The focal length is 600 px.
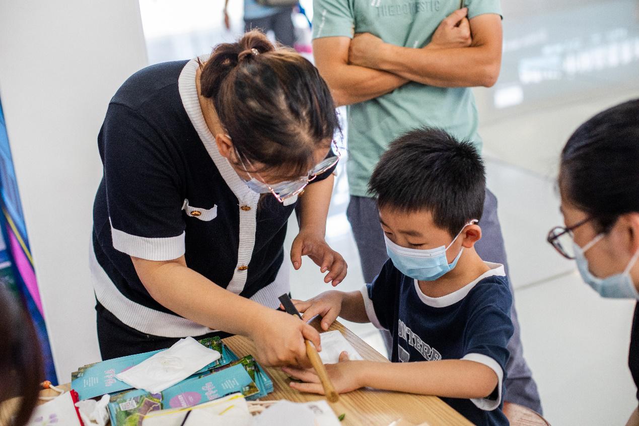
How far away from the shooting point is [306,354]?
3.32 ft

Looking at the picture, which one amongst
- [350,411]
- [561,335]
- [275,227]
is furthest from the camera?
[561,335]

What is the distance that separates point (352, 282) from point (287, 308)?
1.70m

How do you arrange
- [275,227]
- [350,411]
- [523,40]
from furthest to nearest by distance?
1. [523,40]
2. [275,227]
3. [350,411]

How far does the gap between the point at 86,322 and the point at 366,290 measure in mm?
877

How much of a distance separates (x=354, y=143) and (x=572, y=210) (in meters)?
0.85

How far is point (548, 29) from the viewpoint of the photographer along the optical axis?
14.9ft

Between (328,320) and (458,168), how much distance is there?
419 mm

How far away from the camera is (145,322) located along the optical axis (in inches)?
50.2

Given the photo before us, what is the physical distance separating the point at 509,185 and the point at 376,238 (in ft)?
8.29

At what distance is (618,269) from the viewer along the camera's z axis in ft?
2.99

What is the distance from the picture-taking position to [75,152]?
163cm

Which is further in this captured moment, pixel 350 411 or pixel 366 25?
pixel 366 25

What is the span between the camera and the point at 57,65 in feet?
5.11

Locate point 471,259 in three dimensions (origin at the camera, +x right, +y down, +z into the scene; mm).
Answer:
(321, 99, 1262)

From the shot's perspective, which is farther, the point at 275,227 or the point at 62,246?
the point at 62,246

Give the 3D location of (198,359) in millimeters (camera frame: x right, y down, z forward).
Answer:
(-221, 268, 1086)

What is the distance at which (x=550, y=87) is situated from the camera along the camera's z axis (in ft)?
15.6

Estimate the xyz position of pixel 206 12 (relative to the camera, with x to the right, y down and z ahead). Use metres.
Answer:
(-0.71, -1.26, 3.74)

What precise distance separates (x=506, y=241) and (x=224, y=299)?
8.14 feet

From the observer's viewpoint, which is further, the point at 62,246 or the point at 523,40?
the point at 523,40

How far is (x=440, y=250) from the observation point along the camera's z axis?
1.20 metres

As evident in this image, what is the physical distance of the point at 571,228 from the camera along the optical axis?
93cm
